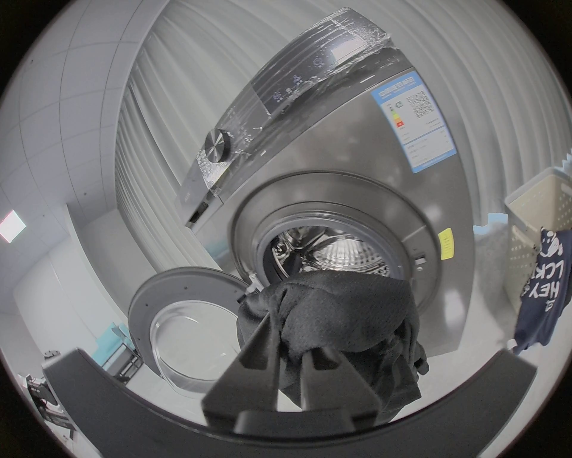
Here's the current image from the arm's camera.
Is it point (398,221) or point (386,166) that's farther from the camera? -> point (398,221)
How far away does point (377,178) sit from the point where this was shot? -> approx. 17.6 centimeters
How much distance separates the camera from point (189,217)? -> approx. 37.4 centimeters
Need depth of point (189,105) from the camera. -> approx. 75.1 centimeters
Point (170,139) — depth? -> approx. 93.5 centimeters
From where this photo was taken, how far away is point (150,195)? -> approx. 145.6 centimeters
